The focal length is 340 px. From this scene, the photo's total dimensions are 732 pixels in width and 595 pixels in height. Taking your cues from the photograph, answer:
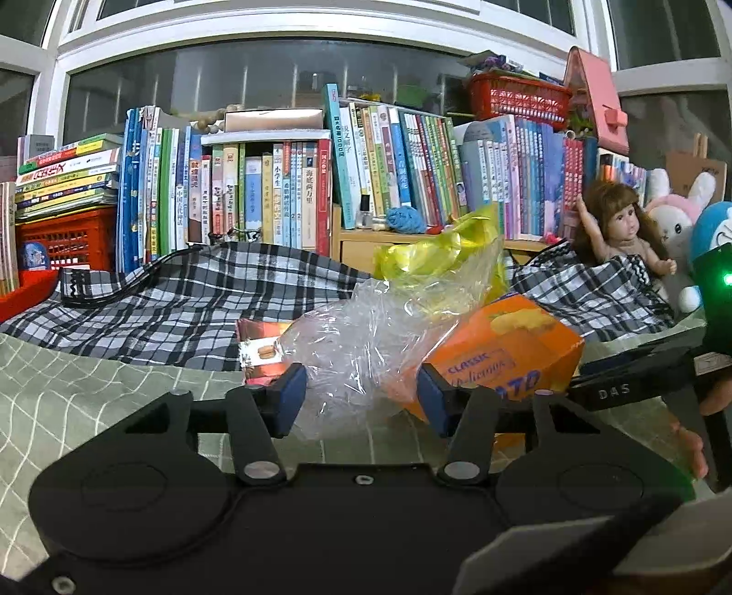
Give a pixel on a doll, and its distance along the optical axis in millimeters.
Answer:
[627, 229], 445 millimeters

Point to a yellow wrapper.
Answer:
[439, 256]

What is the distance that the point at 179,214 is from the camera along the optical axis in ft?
1.557

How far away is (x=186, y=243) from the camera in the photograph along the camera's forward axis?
48.7 centimetres

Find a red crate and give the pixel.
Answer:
(64, 238)

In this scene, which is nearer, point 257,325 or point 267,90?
point 257,325

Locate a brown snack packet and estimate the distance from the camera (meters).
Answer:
[261,353], 0.241 meters

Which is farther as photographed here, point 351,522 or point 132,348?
point 132,348

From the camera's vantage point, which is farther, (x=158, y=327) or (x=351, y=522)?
(x=158, y=327)

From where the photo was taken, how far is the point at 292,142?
488 mm

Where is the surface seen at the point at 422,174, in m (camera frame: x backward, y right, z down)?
(-0.569, 0.103, -0.198)

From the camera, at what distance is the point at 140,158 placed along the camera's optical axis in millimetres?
412

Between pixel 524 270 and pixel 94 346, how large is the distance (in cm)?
63.9

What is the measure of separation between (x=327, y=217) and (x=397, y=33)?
46.6cm

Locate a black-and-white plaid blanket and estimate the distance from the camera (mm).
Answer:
(183,293), 447 mm

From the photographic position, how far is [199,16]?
1.662 ft

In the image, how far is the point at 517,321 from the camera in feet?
0.655

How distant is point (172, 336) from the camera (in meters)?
0.321

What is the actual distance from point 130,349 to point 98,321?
0.377 ft

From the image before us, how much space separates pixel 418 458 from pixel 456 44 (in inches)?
30.92

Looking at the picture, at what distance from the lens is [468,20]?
56.2 centimetres

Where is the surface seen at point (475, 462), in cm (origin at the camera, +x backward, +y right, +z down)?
(-6.0, 2.3, 3.5)

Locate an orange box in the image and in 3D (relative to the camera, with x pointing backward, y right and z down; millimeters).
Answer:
[517,339], at (-188, 92, 30)
